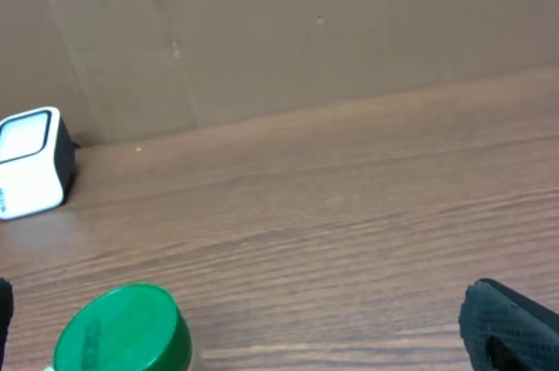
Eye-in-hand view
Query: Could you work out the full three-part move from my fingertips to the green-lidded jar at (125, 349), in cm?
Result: 5.9 cm left; 11.8 cm down; 8.7 cm forward.
